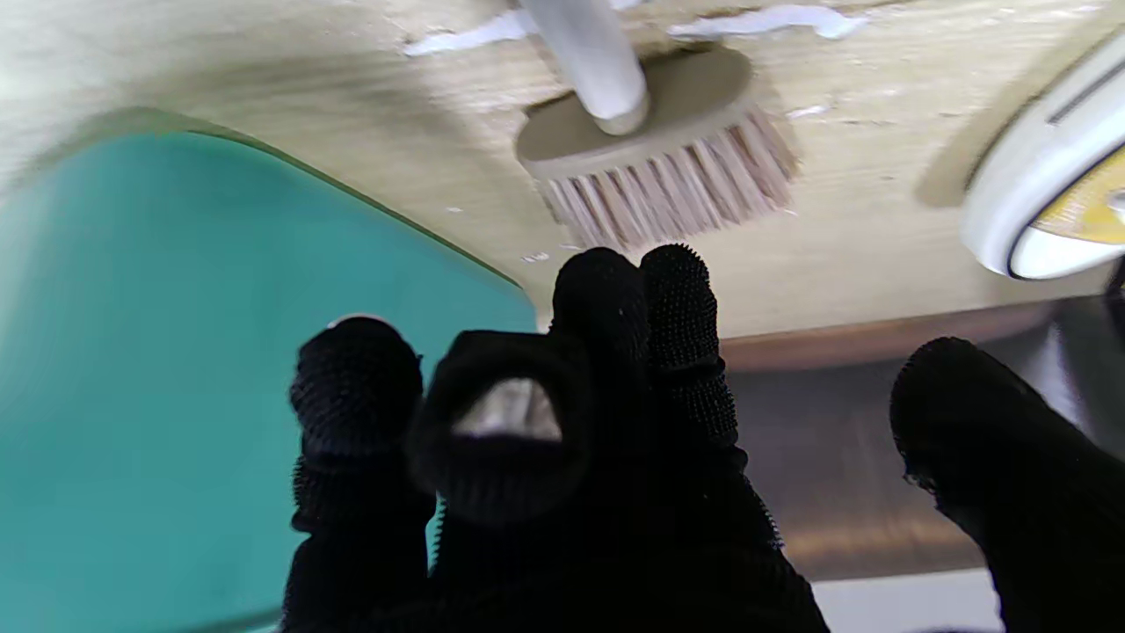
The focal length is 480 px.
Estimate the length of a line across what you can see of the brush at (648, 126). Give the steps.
Real size ≈ 8.5 cm
Edges: (527, 121), (777, 132)
Apparent size = √((777 − 527)² + (132 − 121)²) = 250 px
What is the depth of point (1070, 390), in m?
0.420
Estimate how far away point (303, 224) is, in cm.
16.5
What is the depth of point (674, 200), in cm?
17.5
